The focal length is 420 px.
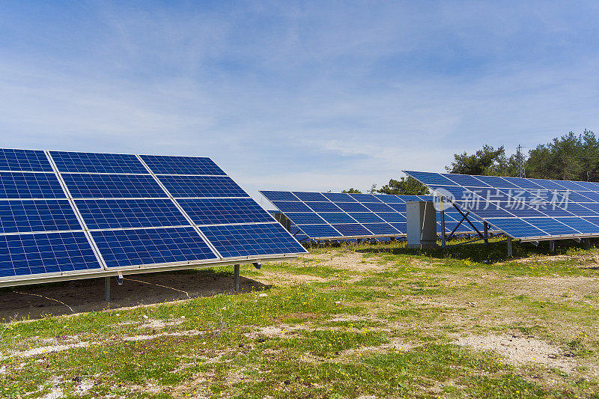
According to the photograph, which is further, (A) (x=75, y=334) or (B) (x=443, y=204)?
(B) (x=443, y=204)

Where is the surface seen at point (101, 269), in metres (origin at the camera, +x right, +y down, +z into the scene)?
(-5.70, 2.03, 12.03)

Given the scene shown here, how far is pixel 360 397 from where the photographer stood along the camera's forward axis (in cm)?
691

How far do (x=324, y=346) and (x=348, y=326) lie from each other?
6.26 feet

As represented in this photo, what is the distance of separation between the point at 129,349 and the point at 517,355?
836cm

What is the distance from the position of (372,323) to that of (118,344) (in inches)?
253

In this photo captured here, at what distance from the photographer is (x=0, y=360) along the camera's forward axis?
28.2 feet

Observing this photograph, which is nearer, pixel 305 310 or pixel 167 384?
pixel 167 384

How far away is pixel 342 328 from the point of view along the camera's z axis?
10.9 metres

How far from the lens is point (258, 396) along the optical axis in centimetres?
697

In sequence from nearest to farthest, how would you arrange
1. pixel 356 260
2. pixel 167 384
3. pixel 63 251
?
pixel 167 384, pixel 63 251, pixel 356 260

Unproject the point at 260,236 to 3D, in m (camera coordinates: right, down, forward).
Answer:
(-1.50, 1.43, 15.97)

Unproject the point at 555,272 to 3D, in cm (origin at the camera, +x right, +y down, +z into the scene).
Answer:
(1246, 354, 2036)

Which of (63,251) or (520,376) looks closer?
(520,376)

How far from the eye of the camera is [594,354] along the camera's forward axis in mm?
8688

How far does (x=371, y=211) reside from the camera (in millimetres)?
38750

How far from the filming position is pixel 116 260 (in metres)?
12.5

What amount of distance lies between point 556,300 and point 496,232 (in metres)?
27.4

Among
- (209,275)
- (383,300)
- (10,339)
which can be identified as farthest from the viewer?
(209,275)

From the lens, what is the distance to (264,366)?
829 cm

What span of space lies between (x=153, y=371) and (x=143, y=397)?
3.22ft

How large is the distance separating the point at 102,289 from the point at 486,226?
77.0 ft

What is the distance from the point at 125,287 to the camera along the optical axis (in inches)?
646
